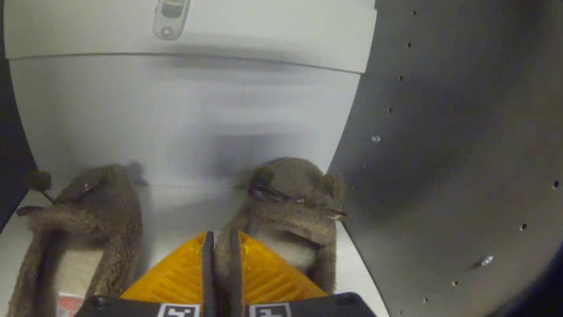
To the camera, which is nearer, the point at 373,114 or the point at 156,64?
the point at 156,64

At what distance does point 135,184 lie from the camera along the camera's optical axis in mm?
241

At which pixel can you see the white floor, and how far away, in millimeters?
(182, 218), 222 millimeters

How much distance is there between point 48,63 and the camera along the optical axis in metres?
0.136

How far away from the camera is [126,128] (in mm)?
200

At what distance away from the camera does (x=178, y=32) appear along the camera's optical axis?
0.164 m

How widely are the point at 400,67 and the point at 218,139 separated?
0.586ft

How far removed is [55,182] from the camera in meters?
0.201

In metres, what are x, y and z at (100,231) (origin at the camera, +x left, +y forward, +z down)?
(0.100, 0.116, 0.052)

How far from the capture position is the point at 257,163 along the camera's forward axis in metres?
0.266

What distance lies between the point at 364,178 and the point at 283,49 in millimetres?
151

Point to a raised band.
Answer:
(268, 25)

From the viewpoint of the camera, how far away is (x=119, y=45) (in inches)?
6.03

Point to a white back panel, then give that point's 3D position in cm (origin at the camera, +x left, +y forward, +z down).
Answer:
(189,116), at (7.9, 21.1, -4.2)

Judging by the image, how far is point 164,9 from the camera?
0.486 feet

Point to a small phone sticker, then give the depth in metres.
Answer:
(172, 12), 0.152 metres

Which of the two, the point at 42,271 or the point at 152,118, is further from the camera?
the point at 152,118

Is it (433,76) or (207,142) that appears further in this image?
(207,142)

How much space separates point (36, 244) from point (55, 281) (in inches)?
1.25

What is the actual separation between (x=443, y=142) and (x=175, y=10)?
0.221 metres

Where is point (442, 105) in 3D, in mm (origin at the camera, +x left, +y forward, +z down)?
(-112, 148, -37)
